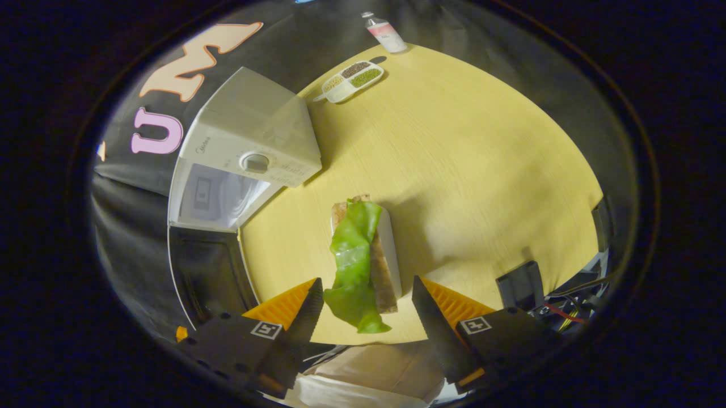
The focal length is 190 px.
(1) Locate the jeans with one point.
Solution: jeans not found
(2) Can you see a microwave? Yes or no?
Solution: yes
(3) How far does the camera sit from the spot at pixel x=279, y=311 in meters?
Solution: 0.085
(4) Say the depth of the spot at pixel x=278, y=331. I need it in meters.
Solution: 0.060
